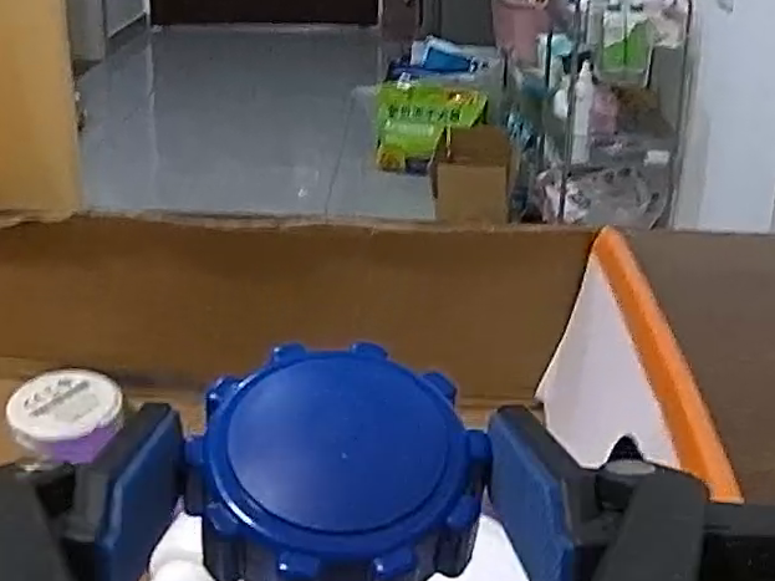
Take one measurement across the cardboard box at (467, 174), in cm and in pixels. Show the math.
True size ≈ 18.3 cm
Edge pixels: (431, 174), (513, 174)
Size in pixels = 513 - 431 = 82 px
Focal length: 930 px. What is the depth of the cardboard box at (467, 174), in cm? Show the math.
Distance from the camera = focal length * true size / size in pixels = 930 * 18.3 / 82 = 207.5 cm
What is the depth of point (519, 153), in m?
2.304
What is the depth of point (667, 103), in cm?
187.5
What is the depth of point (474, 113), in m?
2.594
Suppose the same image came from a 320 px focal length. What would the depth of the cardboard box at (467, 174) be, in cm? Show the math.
Distance from the camera = focal length * true size / size in pixels = 320 * 18.3 / 82 = 71.4 cm
